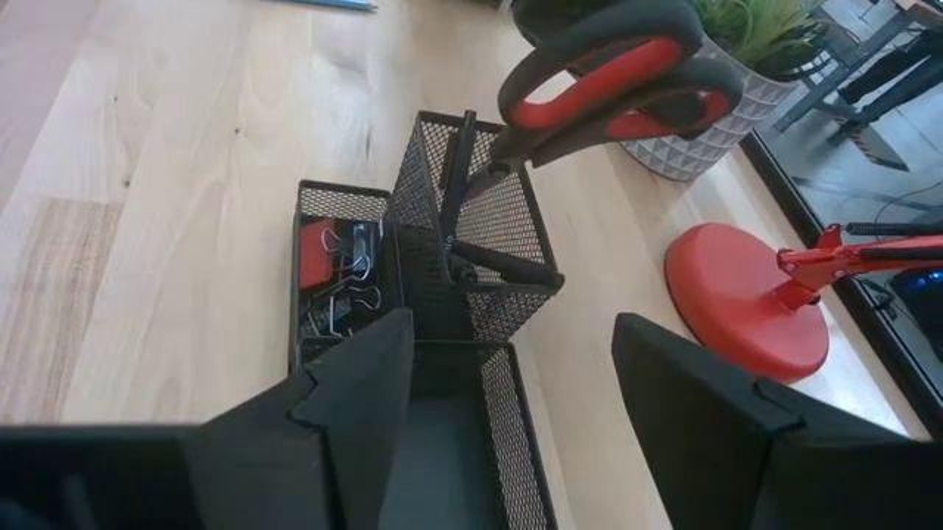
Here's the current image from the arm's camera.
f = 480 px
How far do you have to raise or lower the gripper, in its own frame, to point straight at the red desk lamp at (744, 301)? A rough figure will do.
It's 11 cm down in the gripper's frame.
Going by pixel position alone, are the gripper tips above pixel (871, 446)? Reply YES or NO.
YES.
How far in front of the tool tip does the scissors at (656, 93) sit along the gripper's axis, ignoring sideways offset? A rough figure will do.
7 cm from the fingertips.
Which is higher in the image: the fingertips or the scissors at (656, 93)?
In the image, the scissors at (656, 93) appears higher than the fingertips.
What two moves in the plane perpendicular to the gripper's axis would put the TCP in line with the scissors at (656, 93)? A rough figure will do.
Shift 5 cm to the right and 5 cm up.
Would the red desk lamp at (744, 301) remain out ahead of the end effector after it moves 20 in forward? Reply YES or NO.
NO
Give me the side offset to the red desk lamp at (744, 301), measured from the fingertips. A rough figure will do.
21 cm to the right, roughly.
